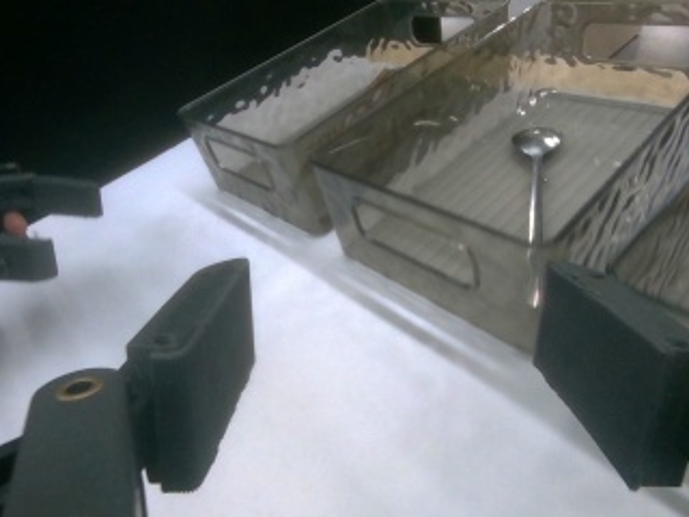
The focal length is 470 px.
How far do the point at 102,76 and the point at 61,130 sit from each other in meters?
0.092

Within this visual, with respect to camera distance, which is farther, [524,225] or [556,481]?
[524,225]

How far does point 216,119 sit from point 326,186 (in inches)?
7.44

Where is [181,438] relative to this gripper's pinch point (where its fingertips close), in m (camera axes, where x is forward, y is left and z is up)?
(-0.044, 0.034, -0.020)

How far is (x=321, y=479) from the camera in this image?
0.212 metres

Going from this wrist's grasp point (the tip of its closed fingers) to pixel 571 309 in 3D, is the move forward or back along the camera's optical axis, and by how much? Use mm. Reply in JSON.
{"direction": "back", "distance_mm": 29}

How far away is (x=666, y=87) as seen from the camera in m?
0.345

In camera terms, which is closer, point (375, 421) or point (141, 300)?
point (375, 421)

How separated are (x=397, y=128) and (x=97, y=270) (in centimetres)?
26.4

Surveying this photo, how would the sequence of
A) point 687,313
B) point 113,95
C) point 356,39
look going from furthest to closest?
point 113,95, point 356,39, point 687,313

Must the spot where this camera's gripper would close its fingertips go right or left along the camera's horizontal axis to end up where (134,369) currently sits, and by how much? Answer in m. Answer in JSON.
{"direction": "left", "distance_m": 0.041}

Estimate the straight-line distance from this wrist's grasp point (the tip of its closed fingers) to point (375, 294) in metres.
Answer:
0.177

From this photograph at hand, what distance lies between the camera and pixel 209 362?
7.5cm

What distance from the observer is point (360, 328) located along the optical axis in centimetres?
27.1

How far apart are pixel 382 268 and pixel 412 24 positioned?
323mm

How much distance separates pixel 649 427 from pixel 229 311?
6.7 cm

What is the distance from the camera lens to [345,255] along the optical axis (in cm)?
32.3

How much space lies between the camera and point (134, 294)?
0.349 metres

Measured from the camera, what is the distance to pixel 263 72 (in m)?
0.430

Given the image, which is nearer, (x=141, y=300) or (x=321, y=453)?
(x=321, y=453)

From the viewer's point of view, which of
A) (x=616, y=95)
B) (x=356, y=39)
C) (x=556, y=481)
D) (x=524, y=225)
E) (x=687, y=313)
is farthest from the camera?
(x=356, y=39)

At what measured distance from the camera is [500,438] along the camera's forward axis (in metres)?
0.205

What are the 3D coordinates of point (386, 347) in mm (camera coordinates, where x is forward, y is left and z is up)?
(257, -23, -49)

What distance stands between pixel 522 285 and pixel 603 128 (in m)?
0.228

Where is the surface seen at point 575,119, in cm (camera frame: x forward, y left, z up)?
(37.1, -18.6, 11.2)

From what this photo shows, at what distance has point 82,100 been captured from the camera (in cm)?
64.3

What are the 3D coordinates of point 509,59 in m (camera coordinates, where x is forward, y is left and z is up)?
(0.372, -0.132, 0.160)
